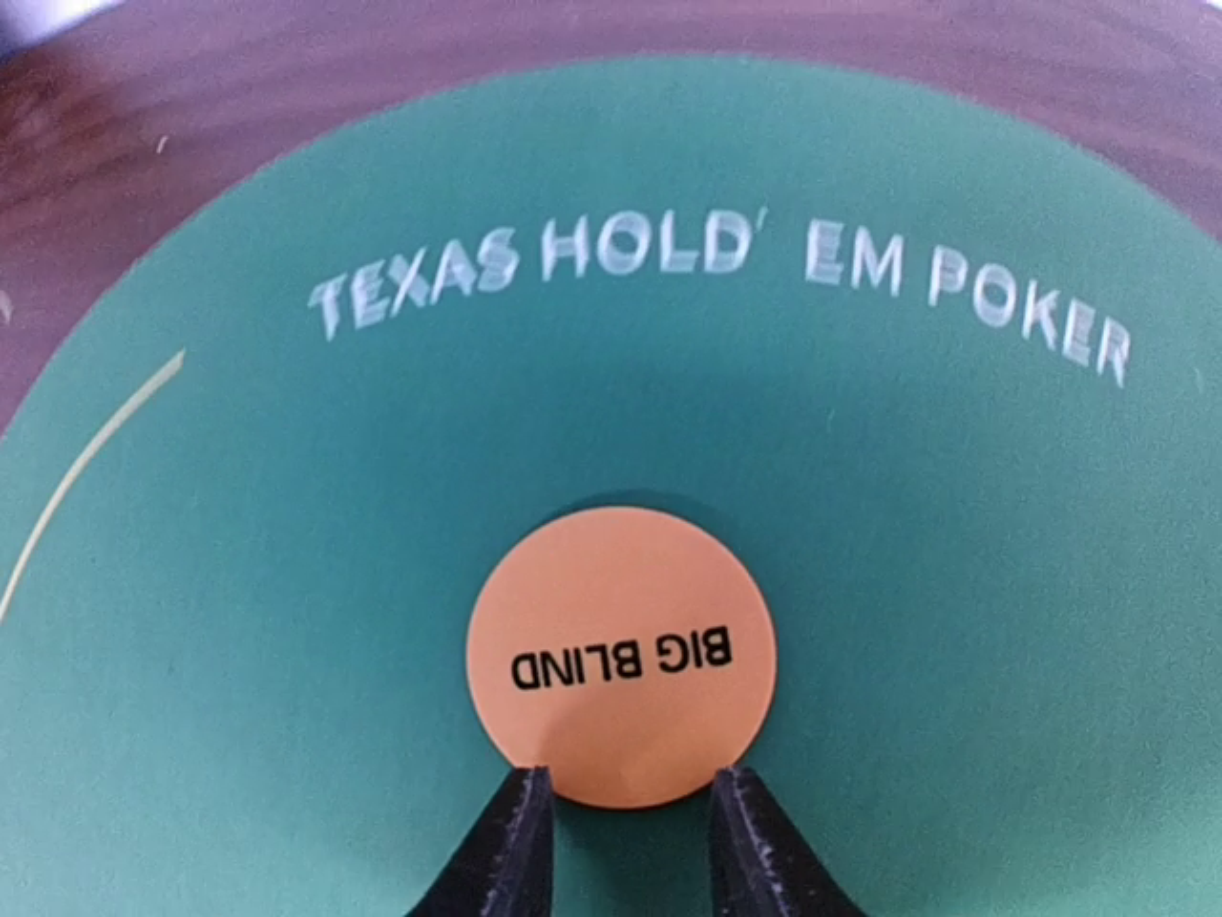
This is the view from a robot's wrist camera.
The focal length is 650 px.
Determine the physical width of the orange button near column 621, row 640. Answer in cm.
Roughly 4.8 cm.

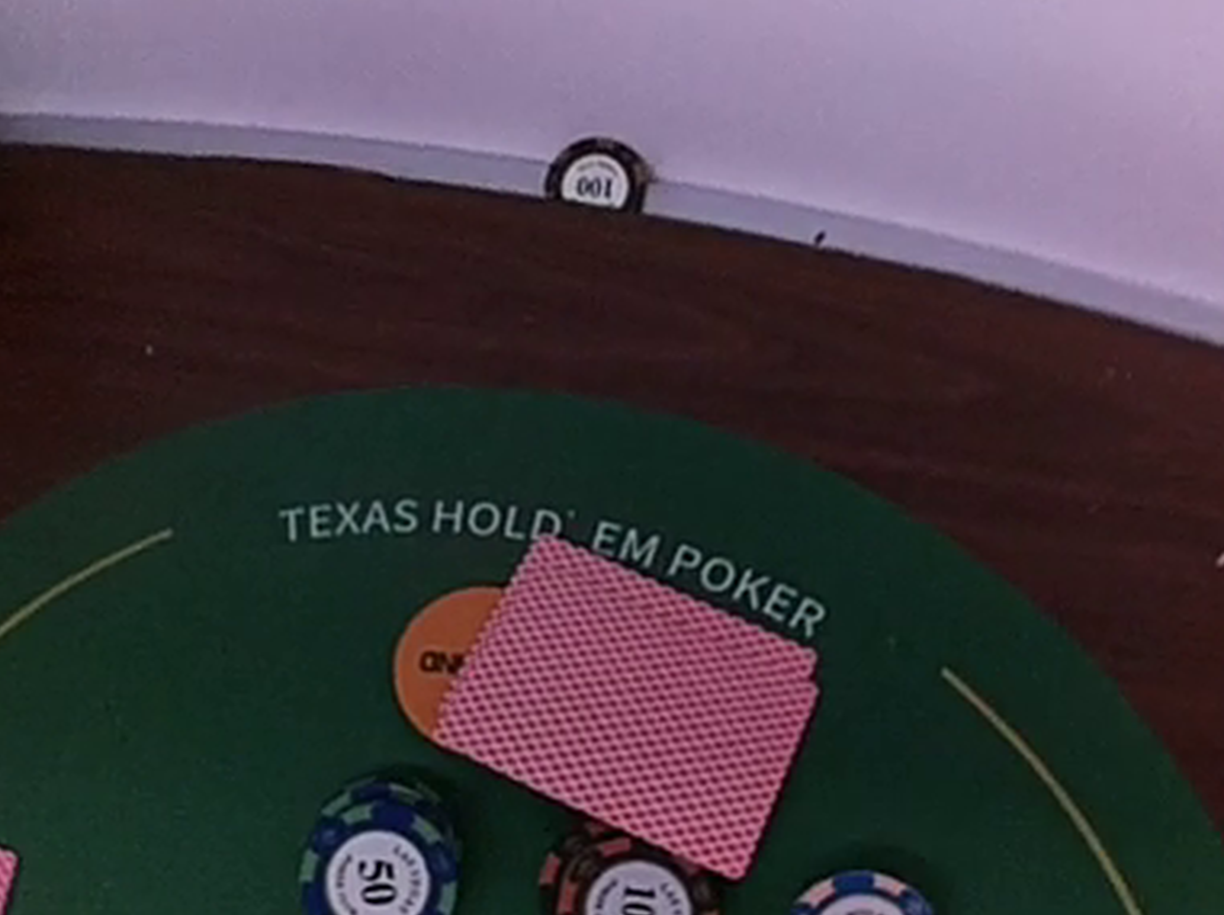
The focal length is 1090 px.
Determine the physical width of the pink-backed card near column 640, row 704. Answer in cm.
Roughly 9.1 cm.

